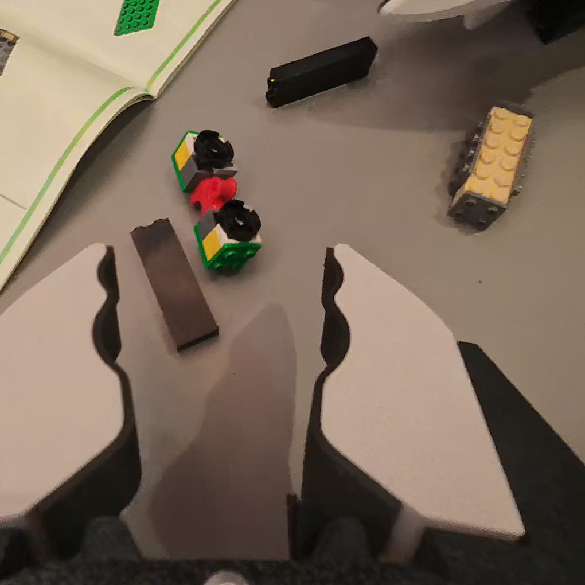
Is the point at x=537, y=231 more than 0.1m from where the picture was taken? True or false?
true
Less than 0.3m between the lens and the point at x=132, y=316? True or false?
true
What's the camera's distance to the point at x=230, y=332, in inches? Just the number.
6.6
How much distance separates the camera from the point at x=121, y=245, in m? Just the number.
0.172
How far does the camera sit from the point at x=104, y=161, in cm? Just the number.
18.3
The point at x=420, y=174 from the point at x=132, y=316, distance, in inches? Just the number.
5.3
